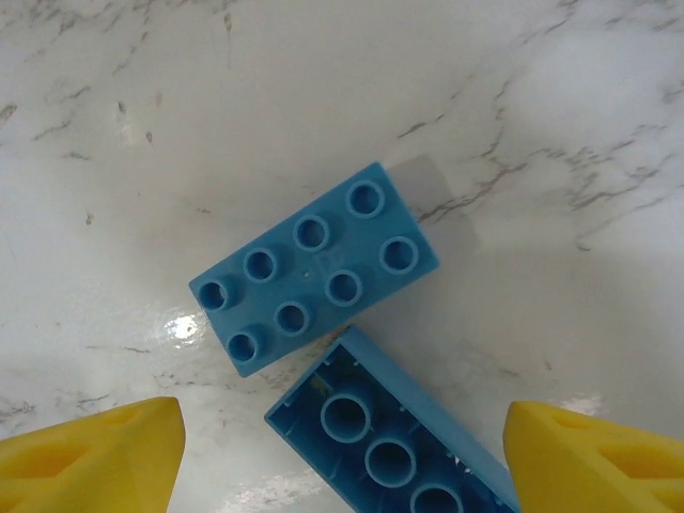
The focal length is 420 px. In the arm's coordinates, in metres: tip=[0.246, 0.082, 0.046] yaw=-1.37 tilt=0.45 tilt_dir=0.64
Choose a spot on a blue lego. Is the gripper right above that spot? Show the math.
Blue lego: pixel (355, 246)
Going straight down, the gripper lands at: (357, 397)
Error right in the image ≈ 0.000 m
Error up in the image ≈ 0.039 m
Image right, in the arm's axes = (cos(yaw), sin(yaw)) = (cos(-1.37), sin(-1.37)) = (0.199, -0.980)
Image up, in the arm's axes = (-sin(yaw), cos(yaw)) = (0.980, 0.199)
Move = error right * image right + error up * image up = 0.000 * (0.199, -0.980) + 0.039 * (0.980, 0.199) = (0.038, 0.008) m
New position = tip + move = (0.246, 0.082) + (0.038, 0.008) = (0.284, 0.090) m
Distance to move = sqrt(0.038^2 + 0.008^2) = 0.039 m
Lined up (within 0.02 m)? 0.039 >= 0.02, so no
